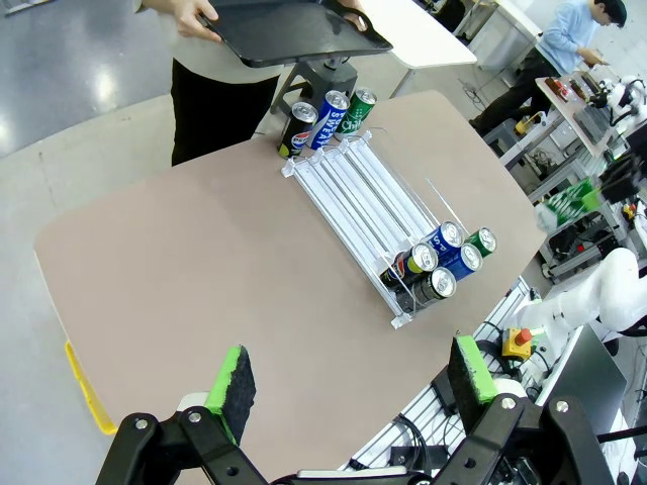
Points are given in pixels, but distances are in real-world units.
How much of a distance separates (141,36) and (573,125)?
8.823 ft

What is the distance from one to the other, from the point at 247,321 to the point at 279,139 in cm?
38.8

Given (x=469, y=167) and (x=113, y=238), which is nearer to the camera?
(x=113, y=238)

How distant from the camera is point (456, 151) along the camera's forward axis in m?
0.98

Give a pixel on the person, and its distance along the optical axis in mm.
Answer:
(213,112), 912 mm

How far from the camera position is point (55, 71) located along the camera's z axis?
1552 millimetres

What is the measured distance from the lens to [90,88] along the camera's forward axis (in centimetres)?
159.9

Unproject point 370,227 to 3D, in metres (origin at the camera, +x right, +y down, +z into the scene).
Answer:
(0.095, -0.039, 0.728)

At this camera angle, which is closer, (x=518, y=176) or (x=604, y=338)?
(x=604, y=338)

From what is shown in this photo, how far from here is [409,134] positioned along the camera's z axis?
918mm

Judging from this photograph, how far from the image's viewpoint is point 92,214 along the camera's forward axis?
53.6cm

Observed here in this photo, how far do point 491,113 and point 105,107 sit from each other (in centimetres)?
249.9

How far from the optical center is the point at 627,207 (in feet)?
5.86

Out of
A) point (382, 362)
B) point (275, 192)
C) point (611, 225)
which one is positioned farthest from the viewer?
point (611, 225)

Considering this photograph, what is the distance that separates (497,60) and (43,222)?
166.03 inches

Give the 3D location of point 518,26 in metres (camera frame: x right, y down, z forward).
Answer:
(1.957, -2.215, 2.831)

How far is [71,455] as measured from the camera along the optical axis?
93.3 centimetres

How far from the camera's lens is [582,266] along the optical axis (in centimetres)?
207.8
